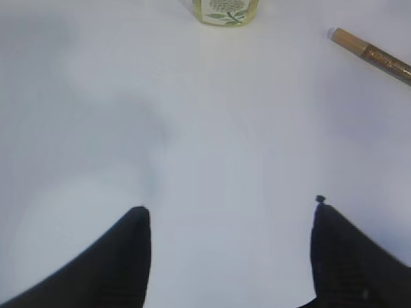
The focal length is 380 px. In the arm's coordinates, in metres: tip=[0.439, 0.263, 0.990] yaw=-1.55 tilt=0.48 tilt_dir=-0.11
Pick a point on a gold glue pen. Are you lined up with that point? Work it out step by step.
Gold glue pen: pixel (393, 64)
Where the gripper would land: (211, 196)
Error right in the image ≈ 0.170 m
Error up in the image ≈ 0.123 m
Image right, in the arm's axes = (cos(yaw), sin(yaw)) = (cos(-1.55), sin(-1.55)) = (0.021, -1.000)
Image up, in the arm's axes = (-sin(yaw), cos(yaw)) = (1.000, 0.021)
Move = error right × image right + error up × image up = 0.170 × (0.021, -1.000) + 0.123 × (1.000, 0.021) = (0.127, -0.167) m
Target = tip + move = (0.439, 0.263) + (0.127, -0.167) = (0.566, 0.096) m
Length of the move = √(0.127² + (-0.167)²) = 0.210 m
Lined up (within 0.02 m)? 0.210 ≥ 0.02, so no
